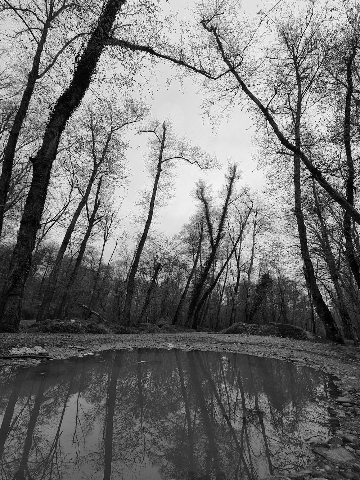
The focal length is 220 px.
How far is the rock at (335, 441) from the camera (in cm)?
199.0
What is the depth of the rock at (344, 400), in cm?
302.0
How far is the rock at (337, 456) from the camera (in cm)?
178.8
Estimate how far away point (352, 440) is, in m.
2.04
